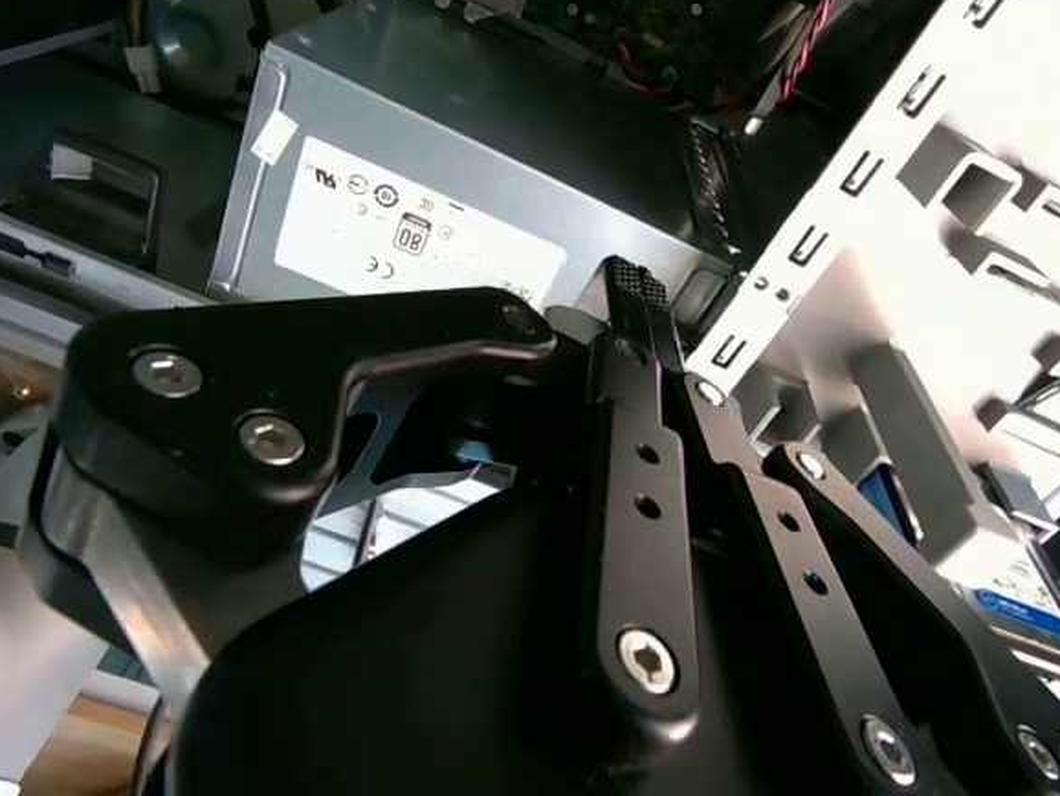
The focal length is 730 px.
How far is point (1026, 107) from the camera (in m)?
0.33
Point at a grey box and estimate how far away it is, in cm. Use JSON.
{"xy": [490, 121], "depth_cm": 21.1}
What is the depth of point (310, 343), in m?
0.09
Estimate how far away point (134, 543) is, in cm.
6.8
